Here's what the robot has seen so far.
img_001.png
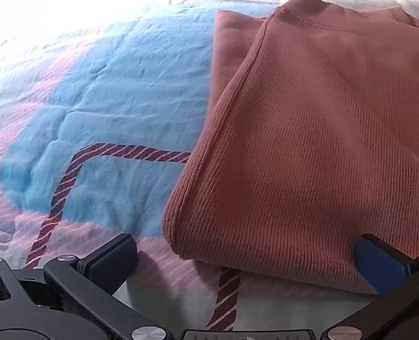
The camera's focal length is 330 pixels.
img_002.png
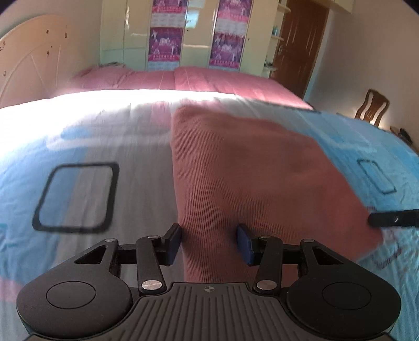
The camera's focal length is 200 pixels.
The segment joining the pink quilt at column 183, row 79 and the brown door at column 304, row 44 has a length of 2.553 metres.
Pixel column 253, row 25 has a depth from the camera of 1.817 metres.
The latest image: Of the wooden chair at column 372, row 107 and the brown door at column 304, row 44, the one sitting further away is the brown door.
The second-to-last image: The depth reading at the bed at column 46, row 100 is 0.218 metres.
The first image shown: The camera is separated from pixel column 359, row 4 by 0.310 metres.
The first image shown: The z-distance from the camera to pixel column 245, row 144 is 0.155 metres.
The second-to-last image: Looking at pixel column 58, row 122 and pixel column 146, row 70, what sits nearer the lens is pixel column 58, row 122.
